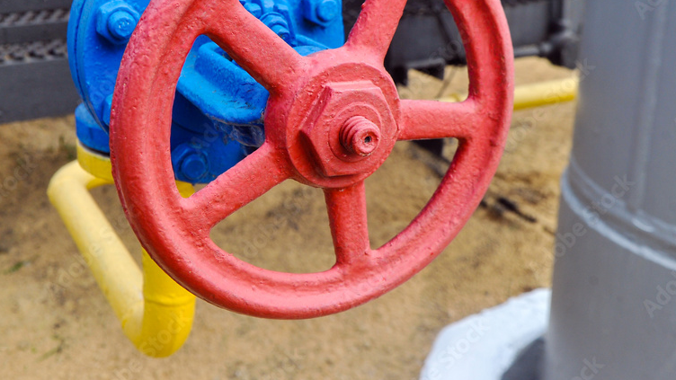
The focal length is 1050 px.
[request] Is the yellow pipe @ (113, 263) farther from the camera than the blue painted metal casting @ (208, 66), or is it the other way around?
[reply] yellow pipe
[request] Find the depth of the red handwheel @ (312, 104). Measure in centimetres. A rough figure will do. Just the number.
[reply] 53
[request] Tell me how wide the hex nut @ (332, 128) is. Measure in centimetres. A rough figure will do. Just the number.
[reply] 5
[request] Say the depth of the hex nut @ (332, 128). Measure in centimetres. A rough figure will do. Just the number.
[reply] 52
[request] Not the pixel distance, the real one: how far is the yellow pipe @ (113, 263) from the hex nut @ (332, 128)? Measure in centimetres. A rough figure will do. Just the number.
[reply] 37
